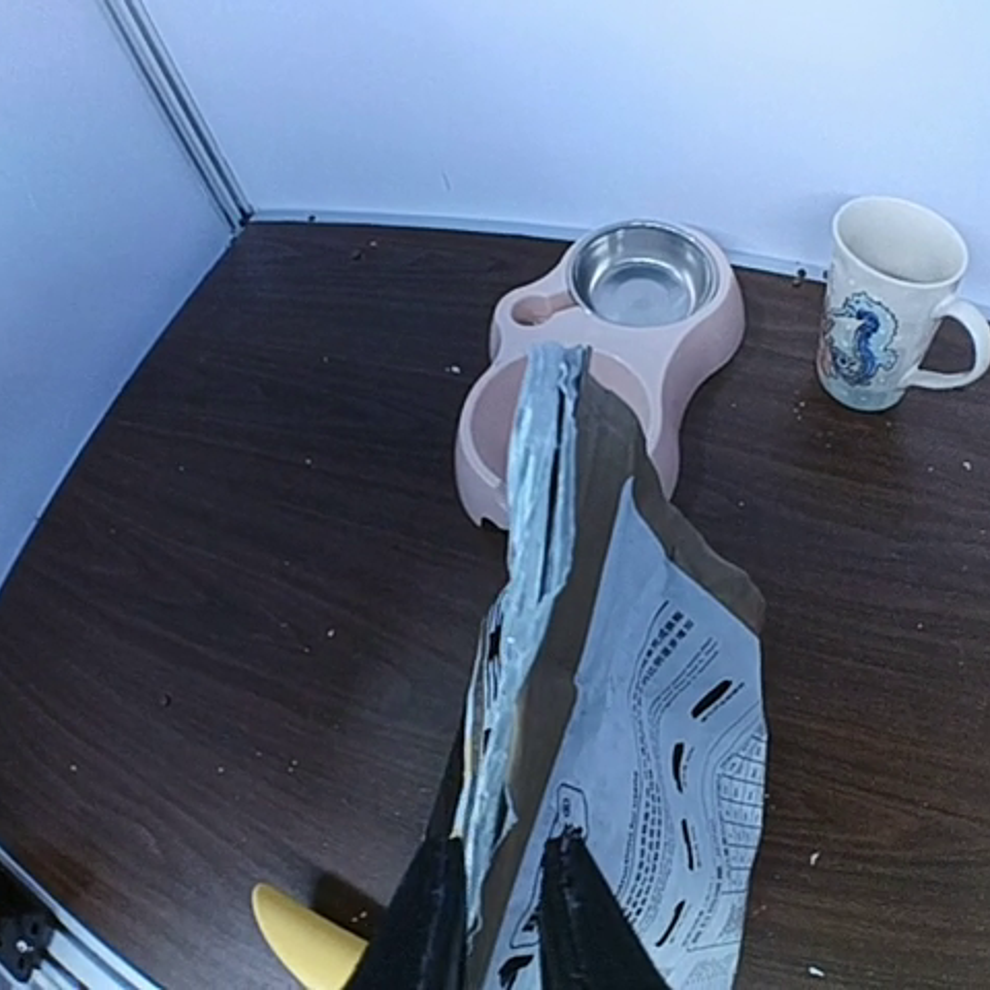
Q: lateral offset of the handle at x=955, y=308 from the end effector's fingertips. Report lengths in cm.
Right: 28.5 centimeters.
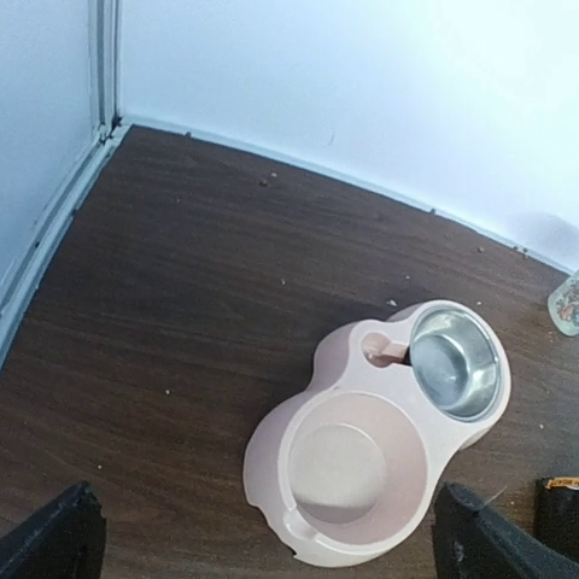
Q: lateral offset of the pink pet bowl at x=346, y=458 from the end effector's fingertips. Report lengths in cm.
Right: 6.8 centimeters.
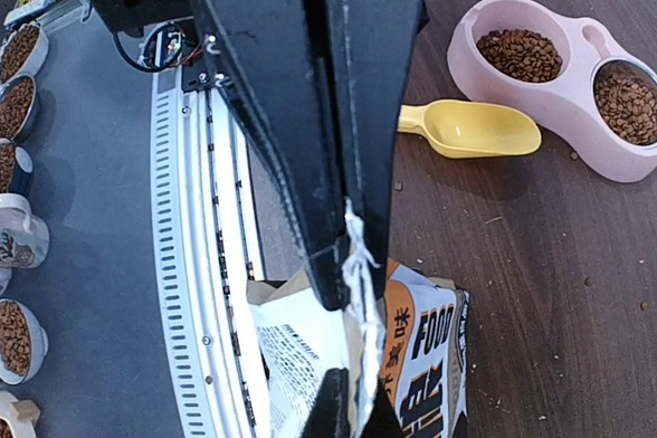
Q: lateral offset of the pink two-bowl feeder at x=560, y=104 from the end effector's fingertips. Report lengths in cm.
Right: 22.7 centimeters.
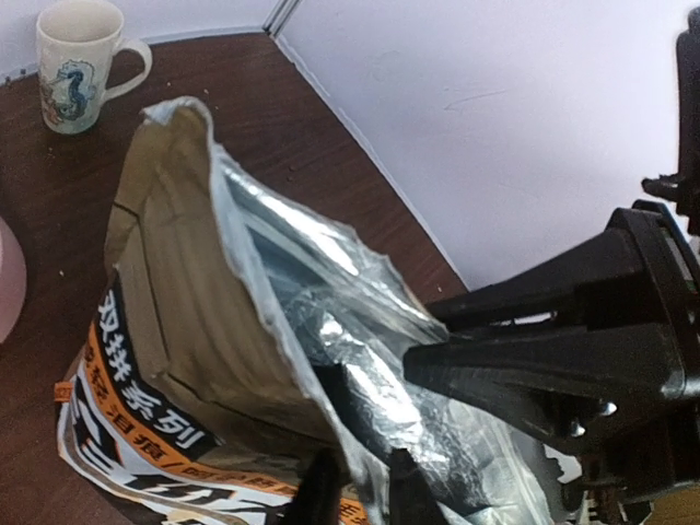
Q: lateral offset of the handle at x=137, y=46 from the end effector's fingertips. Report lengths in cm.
Left: 23.1 centimeters.
